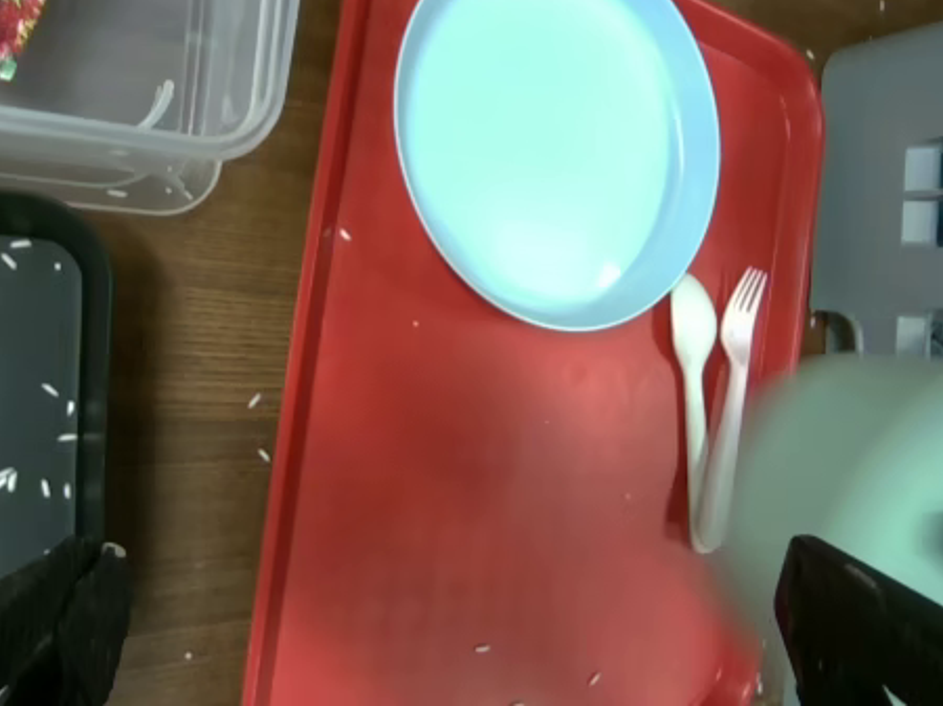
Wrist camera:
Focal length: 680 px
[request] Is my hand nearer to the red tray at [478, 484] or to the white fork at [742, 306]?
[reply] red tray
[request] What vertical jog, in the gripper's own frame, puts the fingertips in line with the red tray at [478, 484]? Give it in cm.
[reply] 13.3 down
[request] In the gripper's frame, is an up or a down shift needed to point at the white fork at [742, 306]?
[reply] down
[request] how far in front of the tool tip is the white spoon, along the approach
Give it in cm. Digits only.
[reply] 26.7
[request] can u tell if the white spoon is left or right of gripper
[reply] right
